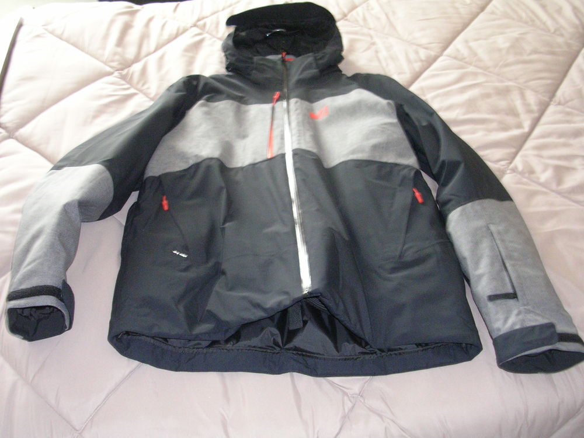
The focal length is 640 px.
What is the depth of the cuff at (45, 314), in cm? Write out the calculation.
Edge pixels: (6, 310), (74, 310)
True size ≈ 11.5 cm
Size in pixels = 74 - 6 = 68 px
Distance from the camera = focal length × true size / size in pixels = 640 × 11.5 / 68 = 108.2 cm
